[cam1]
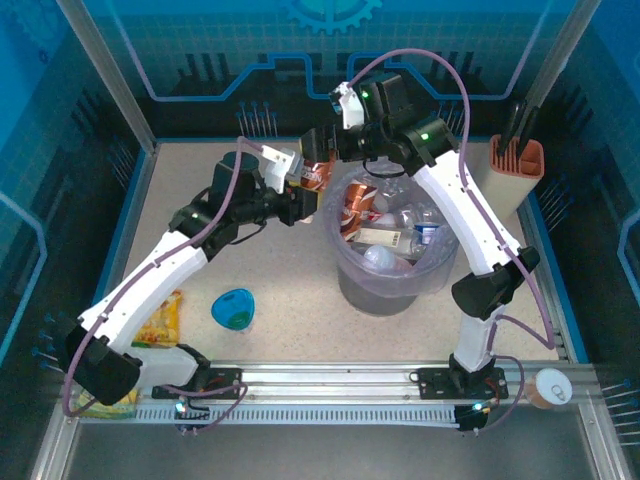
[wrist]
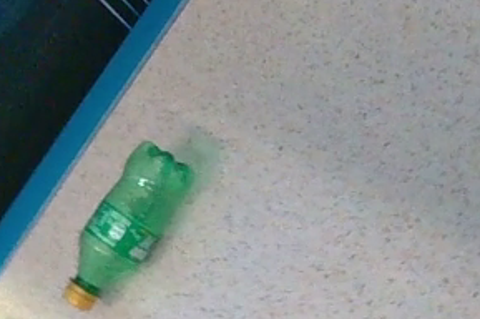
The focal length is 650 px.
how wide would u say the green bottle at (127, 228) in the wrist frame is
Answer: approximately 2.5 inches
